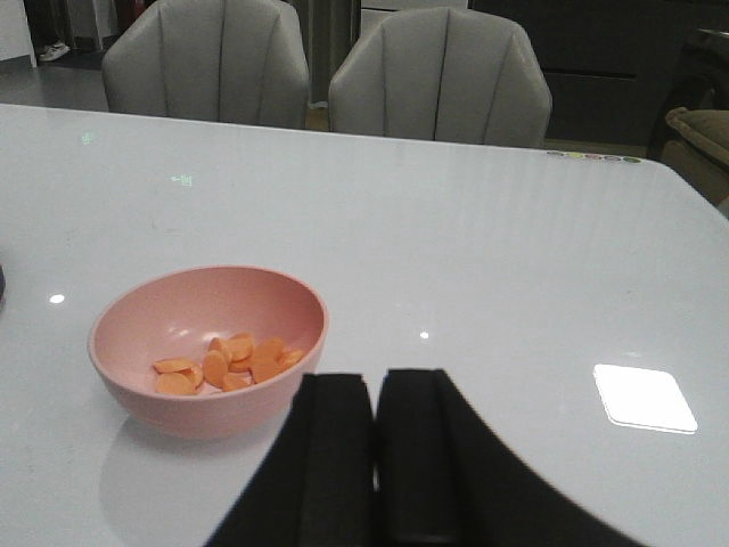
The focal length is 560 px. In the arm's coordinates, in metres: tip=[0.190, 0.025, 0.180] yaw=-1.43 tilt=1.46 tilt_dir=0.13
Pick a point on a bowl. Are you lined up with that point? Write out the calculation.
Bowl: at (171, 316)
Where the gripper would land if lowered straight down: below the image
Gap right in the image ≈ -0.130 m
Gap up in the image ≈ 0.230 m
Image right, in the arm's axes = (cos(yaw), sin(yaw)) = (cos(-1.43), sin(-1.43)) = (0.140, -0.990)
Image up, in the arm's axes = (-sin(yaw), cos(yaw)) = (0.990, 0.140)
Move = gap right * image right + gap up * image up = -0.130 * (0.140, -0.990) + 0.230 * (0.990, 0.140) = (0.210, 0.161) m
Goal = tip + move = (0.190, 0.025) + (0.210, 0.161) = (0.400, 0.186) m
Distance to move = sqrt(0.210^2 + 0.161^2) = 0.265 m
Lined up (within 0.02 m)? 0.265 >= 0.02, so no
